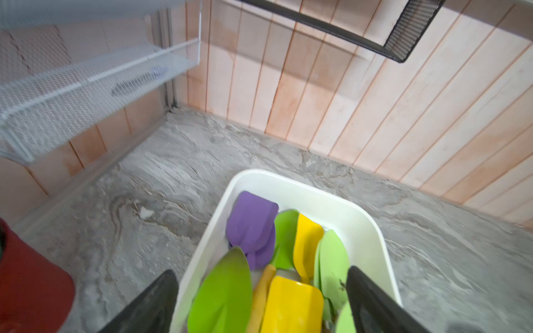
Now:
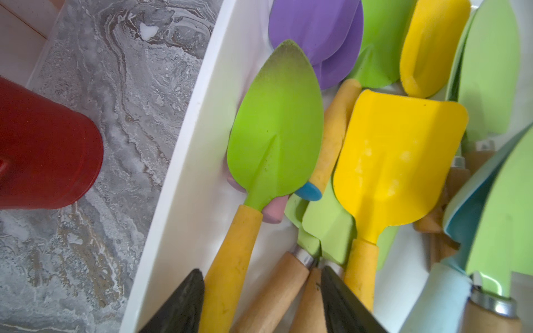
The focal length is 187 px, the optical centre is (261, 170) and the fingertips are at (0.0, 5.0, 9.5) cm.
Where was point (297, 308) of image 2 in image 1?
out of view
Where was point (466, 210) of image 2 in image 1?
out of view
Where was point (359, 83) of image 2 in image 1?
[275, 267]
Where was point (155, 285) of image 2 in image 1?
out of view
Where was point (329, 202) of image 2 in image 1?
out of view
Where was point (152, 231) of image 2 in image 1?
out of view
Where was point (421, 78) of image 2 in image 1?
[307, 265]
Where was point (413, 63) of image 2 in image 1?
[301, 257]
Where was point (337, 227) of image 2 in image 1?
out of view
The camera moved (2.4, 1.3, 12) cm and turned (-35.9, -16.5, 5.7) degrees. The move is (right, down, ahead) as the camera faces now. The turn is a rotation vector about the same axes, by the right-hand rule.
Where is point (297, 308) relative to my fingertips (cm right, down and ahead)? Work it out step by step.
Match in image 1: out of view, so can't triangulate
Depth: about 13.3 cm
Right of the camera: about 2.5 cm
Down from the camera: about 9.2 cm
From the fingertips = (right, down, depth) - fingertips = (2.5, 9.2, 13.3) - (0.0, 5.0, 9.5) = (2.5, 4.2, 3.8) cm
Is that point where the fingertips would close? no
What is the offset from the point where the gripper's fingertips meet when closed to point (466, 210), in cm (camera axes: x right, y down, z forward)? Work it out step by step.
Match in image 1: out of view, so can't triangulate
Depth: about 10.4 cm
Right of the camera = (x - centre x) * depth / focal length = (466 - 261) * 10.4 / 187 = 11.4 cm
Down from the camera = (y - centre y) * depth / focal length = (210 - 170) * 10.4 / 187 = 2.2 cm
From the fingertips = (right, down, depth) - fingertips = (11.4, 2.2, 10.4) - (0.0, 5.0, 9.5) = (11.4, -2.8, 0.9) cm
Is that point where the fingertips would close? no
